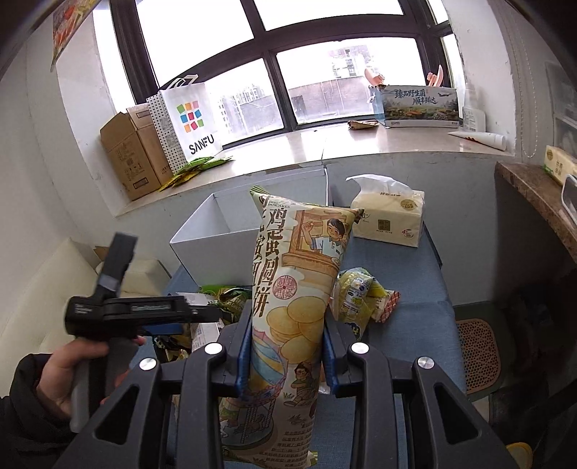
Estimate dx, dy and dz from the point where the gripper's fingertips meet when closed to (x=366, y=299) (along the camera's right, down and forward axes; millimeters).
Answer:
(100, 26, 129)

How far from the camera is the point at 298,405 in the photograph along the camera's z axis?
79 mm

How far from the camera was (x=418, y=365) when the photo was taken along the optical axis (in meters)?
0.062

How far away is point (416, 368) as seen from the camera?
6.1 cm

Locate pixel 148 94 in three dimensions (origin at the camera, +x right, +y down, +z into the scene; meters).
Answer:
(-0.786, -0.890, 0.858)

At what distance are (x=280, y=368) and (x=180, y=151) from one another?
3.080 ft

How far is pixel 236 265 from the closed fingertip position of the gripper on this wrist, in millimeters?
262

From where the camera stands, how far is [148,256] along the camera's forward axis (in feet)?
2.894

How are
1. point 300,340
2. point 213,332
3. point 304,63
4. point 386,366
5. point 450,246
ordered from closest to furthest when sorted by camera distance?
point 386,366, point 300,340, point 213,332, point 450,246, point 304,63

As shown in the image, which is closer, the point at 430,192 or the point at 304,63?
the point at 430,192

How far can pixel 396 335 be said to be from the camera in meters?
0.252

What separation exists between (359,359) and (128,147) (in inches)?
40.04

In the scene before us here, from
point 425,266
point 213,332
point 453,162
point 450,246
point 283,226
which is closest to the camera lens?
point 283,226

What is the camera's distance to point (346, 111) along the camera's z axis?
2.781ft

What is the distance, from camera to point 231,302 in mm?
296

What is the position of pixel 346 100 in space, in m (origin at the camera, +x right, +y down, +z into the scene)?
(0.281, -0.673, 0.813)

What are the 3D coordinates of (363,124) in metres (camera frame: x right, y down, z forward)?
(0.266, -0.421, 0.630)

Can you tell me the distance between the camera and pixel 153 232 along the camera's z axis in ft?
2.513

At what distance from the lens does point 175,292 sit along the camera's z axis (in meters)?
0.452

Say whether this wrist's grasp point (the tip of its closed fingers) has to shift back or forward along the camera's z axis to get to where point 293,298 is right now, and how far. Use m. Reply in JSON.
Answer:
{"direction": "back", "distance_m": 0.033}

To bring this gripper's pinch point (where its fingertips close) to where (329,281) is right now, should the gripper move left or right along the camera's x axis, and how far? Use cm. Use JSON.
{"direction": "right", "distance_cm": 2.0}

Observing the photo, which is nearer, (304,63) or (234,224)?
(234,224)

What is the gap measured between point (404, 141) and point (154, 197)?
84.0 centimetres

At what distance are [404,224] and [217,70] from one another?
3.548ft

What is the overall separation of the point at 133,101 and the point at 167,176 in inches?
25.62

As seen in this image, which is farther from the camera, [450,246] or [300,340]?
[450,246]
